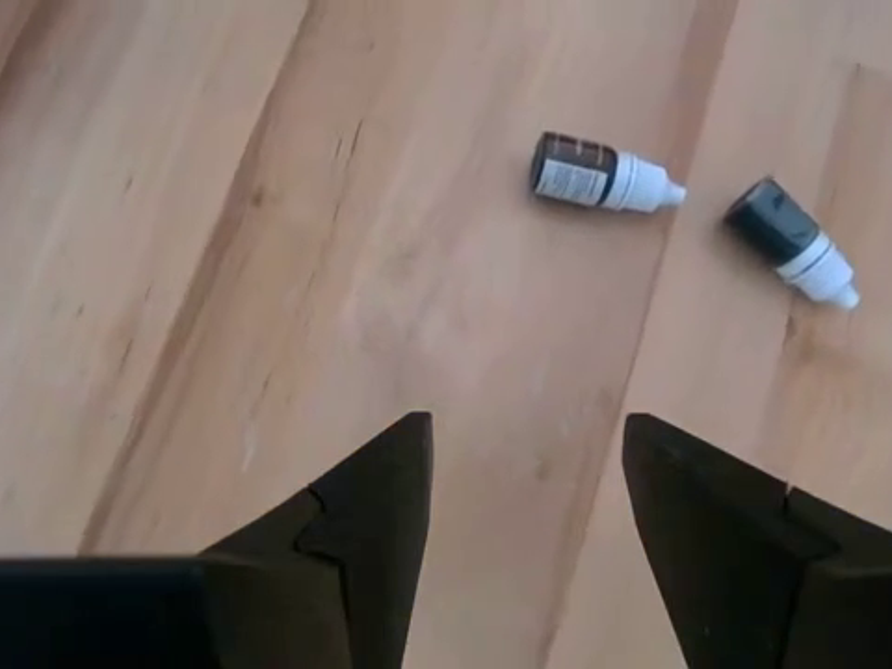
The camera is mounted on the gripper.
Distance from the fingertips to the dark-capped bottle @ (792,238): 13.1 centimetres.
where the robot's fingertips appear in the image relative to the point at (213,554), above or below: Above.
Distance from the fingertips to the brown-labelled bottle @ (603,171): 10.9 centimetres.
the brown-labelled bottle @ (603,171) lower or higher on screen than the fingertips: Higher.
